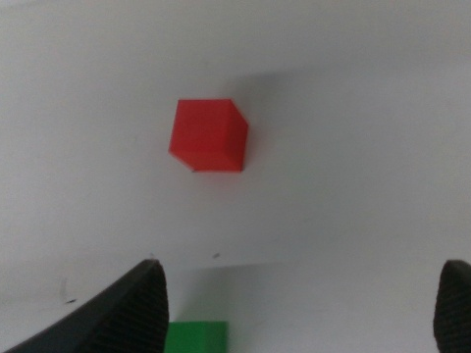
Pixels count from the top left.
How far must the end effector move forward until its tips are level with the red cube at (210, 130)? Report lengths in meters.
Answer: 0.251
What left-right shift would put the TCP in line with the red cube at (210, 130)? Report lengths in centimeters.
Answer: left 6.2
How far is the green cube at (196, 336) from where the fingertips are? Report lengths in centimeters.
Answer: 23.2
